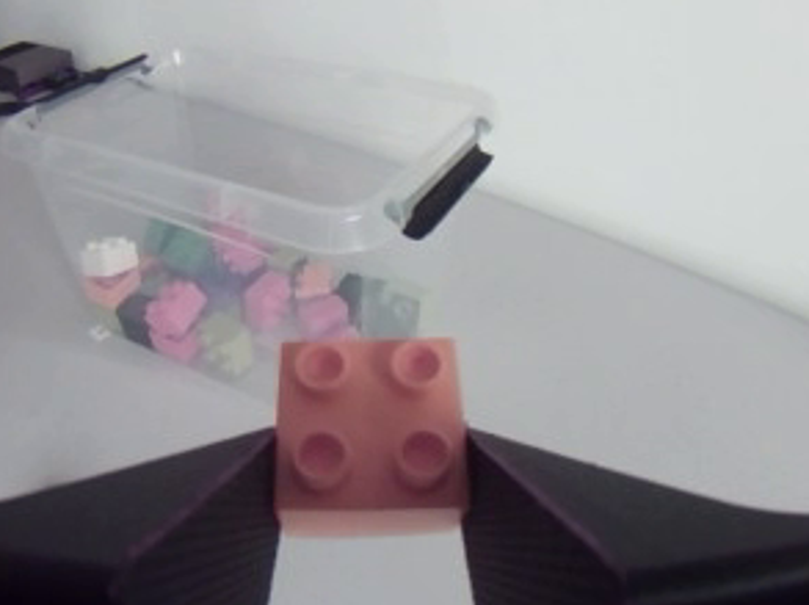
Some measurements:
Input: Work out how far the pink brick at (371,429) is from the camera's viewpoint. Round it.
Output: roughly 11 cm
Input: Looking at the pink brick at (371,429), how wide is it? Round it.
Output: roughly 3 cm
Input: Estimate how far from the lens the container is. Round it.
Output: roughly 28 cm
